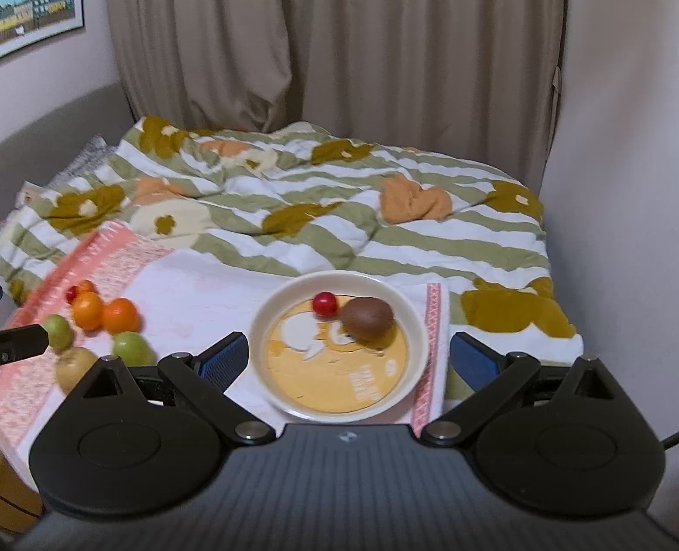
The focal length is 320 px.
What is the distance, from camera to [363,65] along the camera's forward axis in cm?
115.1

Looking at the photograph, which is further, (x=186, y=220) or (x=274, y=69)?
(x=274, y=69)

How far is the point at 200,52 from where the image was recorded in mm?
1126

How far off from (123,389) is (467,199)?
99.2 centimetres

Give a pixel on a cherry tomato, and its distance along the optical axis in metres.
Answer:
(324,303), 0.389 metres

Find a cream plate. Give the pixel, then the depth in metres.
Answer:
[412, 315], 0.369 metres

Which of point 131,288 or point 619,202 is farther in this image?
point 619,202

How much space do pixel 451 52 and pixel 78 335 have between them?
141.6 cm

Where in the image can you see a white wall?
(626, 209)

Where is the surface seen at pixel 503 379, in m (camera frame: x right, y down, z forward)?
(0.043, 0.028, 0.075)

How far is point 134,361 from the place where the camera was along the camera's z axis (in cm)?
31.3

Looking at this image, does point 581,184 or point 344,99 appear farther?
point 344,99

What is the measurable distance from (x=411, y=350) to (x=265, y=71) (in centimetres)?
127.0

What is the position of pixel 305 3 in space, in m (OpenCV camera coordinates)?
(-0.148, -1.100, 0.976)

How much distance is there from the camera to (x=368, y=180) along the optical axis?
3.315 feet

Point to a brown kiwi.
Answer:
(368,318)

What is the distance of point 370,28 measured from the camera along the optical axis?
102.3 centimetres

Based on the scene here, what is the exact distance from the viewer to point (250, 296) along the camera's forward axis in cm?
43.4

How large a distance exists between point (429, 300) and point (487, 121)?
1144mm

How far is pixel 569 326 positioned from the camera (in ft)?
1.524

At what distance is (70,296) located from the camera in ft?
1.310
